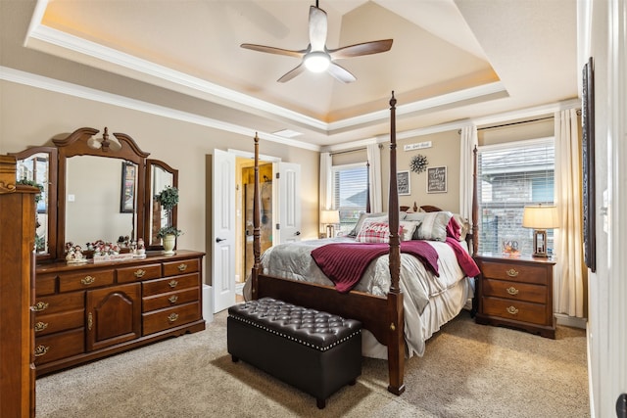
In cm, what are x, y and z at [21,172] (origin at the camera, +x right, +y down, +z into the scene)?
(-255, -32, 279)

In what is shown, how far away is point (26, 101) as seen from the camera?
9.52 feet

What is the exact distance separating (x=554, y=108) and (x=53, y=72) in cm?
515

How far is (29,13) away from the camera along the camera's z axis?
2100 millimetres

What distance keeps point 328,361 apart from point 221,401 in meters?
0.79

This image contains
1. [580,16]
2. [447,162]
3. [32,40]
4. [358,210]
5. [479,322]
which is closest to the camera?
[580,16]

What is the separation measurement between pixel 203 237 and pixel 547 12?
4.03 meters

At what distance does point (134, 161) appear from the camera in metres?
3.49

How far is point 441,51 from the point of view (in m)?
3.60

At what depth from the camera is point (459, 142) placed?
14.3 feet

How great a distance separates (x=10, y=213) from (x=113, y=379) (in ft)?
6.42

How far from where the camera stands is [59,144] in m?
2.98

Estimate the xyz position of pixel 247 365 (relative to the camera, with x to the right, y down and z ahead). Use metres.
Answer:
(-0.55, 1.30, 2.64)

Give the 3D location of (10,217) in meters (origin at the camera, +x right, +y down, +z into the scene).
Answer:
(-1.02, 0.03, 1.07)

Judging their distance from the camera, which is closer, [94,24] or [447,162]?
[94,24]

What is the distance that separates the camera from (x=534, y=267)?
3256mm

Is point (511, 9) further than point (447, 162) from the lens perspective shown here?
No

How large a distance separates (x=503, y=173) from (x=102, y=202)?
15.3 feet

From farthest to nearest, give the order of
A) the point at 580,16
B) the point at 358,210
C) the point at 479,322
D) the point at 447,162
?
the point at 358,210 > the point at 447,162 > the point at 479,322 > the point at 580,16

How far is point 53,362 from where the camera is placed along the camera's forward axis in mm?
2510

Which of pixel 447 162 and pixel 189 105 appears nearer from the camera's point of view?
pixel 189 105

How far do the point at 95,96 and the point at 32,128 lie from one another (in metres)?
0.64

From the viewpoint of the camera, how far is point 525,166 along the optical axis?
3.90m
